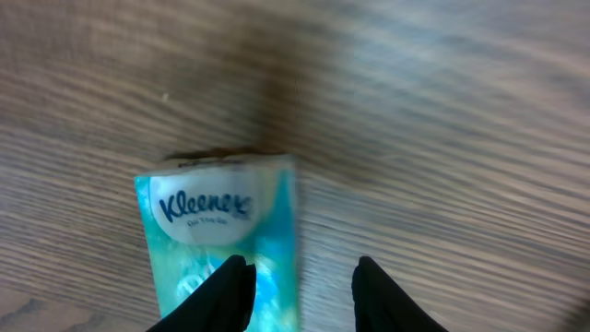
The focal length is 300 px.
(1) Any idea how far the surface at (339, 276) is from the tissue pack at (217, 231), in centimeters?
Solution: 6.3 centimetres
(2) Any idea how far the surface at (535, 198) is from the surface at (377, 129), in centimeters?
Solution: 7.2 centimetres
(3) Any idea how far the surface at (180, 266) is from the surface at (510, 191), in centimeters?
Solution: 13.3 centimetres
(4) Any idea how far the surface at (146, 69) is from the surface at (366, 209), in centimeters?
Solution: 10.5 centimetres
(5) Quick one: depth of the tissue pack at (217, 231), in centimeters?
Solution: 10.2 centimetres
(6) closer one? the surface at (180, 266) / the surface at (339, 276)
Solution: the surface at (180, 266)
